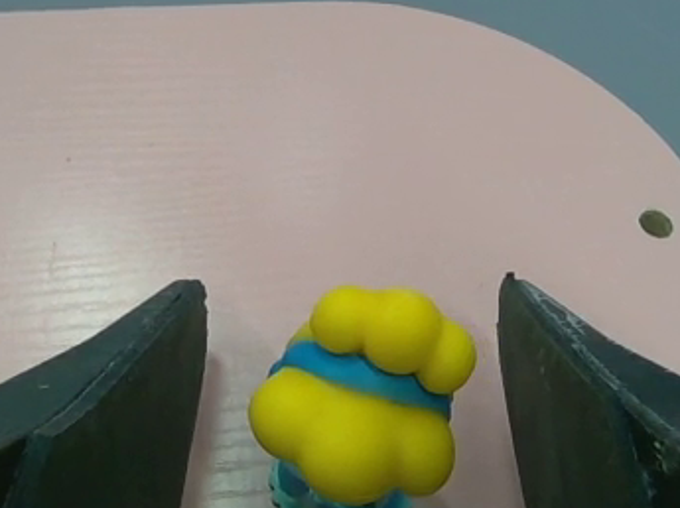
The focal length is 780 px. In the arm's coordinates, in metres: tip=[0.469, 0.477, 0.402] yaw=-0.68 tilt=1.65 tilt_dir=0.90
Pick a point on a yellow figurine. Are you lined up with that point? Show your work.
Yellow figurine: at (351, 412)
Spot straight below the gripper: (343, 341)
Gap right in the image ~ -0.002 m
Gap up in the image ~ -0.041 m
Image right, in the arm's axes = (cos(yaw), sin(yaw)) = (cos(-0.68), sin(-0.68)) = (0.778, -0.629)
Image up, in the arm's axes = (-sin(yaw), cos(yaw)) = (0.629, 0.778)
Move = gap right * image right + gap up * image up = -0.002 * (0.778, -0.629) + (-0.041) * (0.629, 0.778) = (-0.027, -0.031) m
Target = tip + move = (0.469, 0.477) + (-0.027, -0.031) = (0.442, 0.446) m
Length of the move = sqrt((-0.027)**2 + (-0.031)**2) = 0.041 m
Lined up (within 0.02 m)? 0.041 >= 0.02, so no
